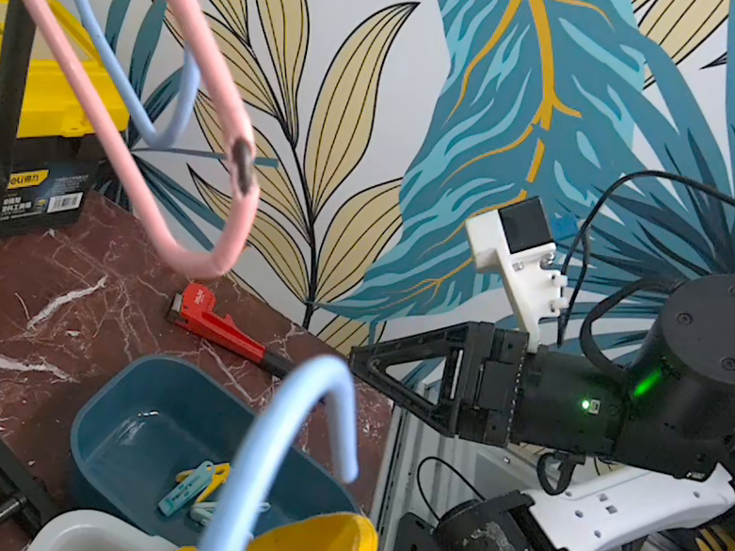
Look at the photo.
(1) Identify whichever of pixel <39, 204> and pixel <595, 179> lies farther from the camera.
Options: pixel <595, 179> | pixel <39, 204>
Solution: pixel <595, 179>
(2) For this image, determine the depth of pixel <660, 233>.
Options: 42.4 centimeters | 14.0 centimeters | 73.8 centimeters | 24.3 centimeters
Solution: 73.8 centimeters
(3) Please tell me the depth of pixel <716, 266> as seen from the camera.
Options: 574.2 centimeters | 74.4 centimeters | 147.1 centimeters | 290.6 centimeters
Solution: 74.4 centimeters
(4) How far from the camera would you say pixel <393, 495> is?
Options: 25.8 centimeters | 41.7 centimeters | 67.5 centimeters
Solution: 67.5 centimeters
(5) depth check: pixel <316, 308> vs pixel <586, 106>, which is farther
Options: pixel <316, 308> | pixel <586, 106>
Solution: pixel <316, 308>
